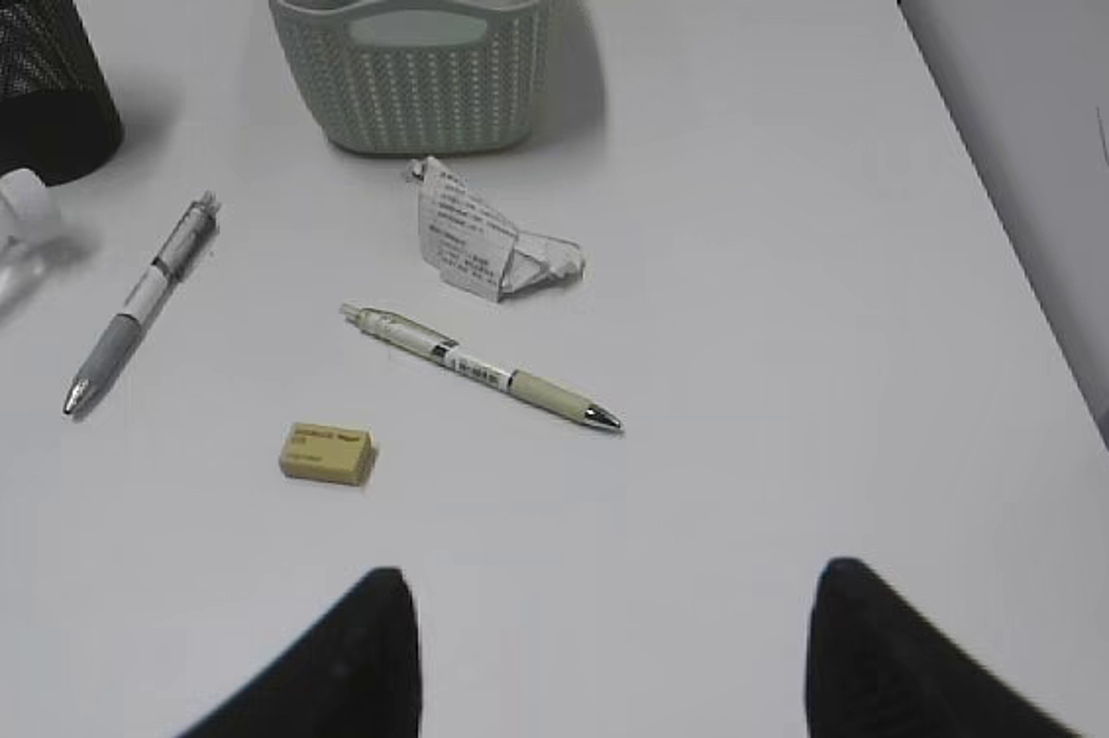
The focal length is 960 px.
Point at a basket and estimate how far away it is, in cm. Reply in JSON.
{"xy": [401, 77], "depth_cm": 48.4}
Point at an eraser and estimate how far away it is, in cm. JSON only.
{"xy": [318, 452], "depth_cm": 39.6}
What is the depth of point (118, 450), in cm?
40.4
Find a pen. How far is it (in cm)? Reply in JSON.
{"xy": [383, 324], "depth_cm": 44.6}
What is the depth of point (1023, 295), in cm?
49.6
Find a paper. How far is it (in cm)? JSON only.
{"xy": [475, 246], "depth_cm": 46.0}
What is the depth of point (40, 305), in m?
0.451
